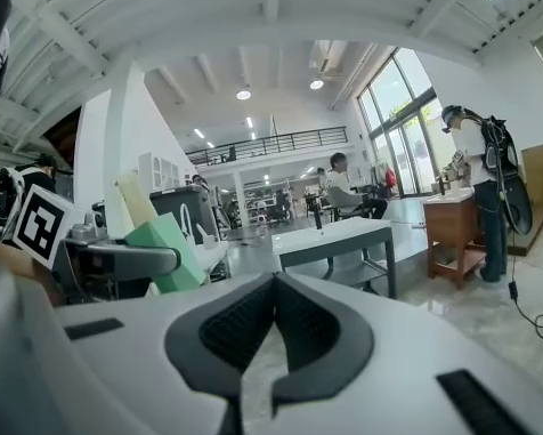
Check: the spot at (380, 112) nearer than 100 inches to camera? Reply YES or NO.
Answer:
NO
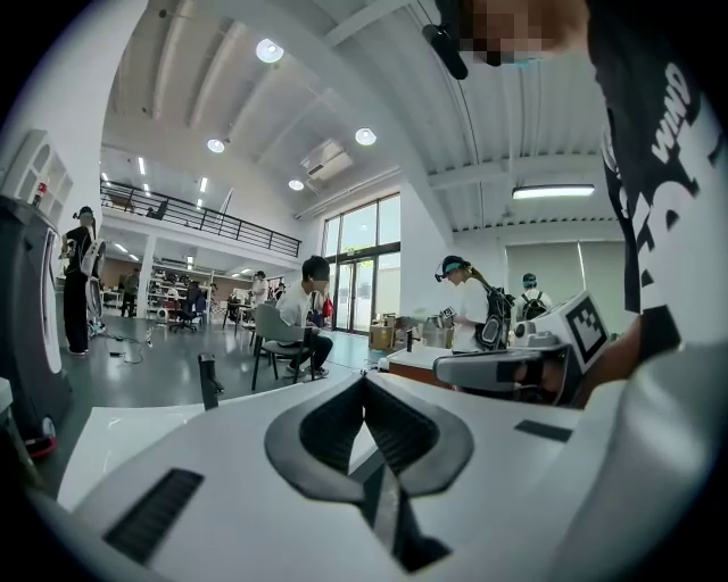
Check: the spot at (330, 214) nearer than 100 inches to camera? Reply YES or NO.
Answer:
NO
